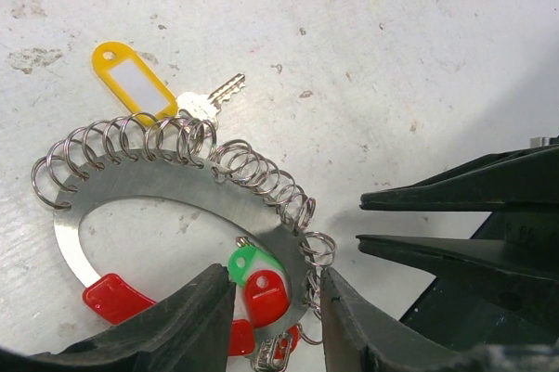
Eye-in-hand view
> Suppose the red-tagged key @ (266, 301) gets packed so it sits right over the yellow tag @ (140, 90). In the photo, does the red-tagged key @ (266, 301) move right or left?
Left.
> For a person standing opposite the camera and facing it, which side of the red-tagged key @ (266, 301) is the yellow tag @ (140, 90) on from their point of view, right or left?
Right.
